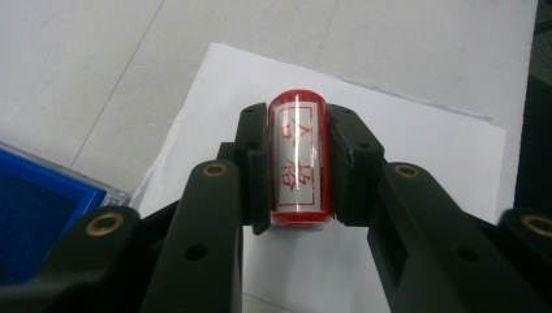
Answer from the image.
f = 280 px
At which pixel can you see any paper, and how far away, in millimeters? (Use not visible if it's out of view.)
(417, 150), 136 mm
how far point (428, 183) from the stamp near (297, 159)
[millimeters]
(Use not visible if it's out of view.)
~42 mm
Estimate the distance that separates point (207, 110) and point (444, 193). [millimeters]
~107 mm
